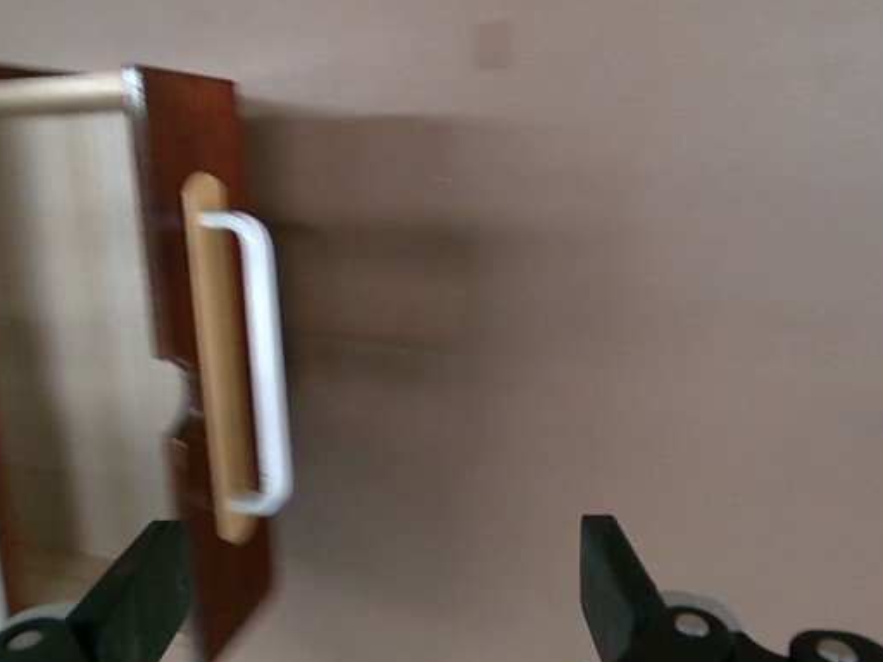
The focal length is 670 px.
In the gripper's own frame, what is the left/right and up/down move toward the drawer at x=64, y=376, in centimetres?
left by 21.2 centimetres and down by 4.8 centimetres
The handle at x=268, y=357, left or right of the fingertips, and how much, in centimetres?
left by 7.2 centimetres
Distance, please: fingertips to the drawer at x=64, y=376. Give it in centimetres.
32.8 centimetres
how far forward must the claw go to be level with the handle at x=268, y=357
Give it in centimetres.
19.0 centimetres
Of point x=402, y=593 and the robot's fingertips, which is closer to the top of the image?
the robot's fingertips
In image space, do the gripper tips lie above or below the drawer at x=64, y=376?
below
